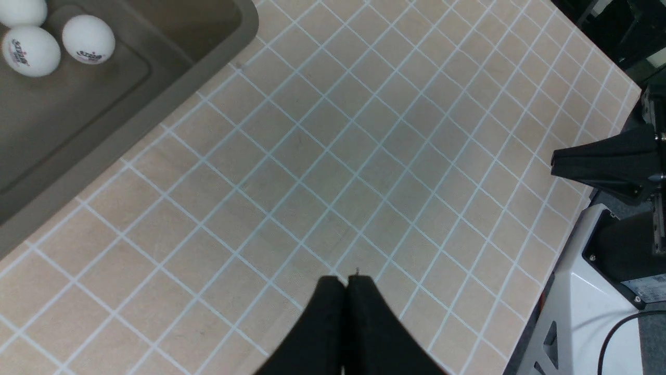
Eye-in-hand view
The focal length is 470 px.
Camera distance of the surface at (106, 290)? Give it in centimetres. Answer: 36.5
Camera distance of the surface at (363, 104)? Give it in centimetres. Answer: 51.5
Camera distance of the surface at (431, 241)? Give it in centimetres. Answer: 48.8
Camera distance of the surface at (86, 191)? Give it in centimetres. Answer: 38.4
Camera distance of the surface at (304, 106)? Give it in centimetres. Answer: 48.7
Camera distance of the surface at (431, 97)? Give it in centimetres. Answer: 55.4
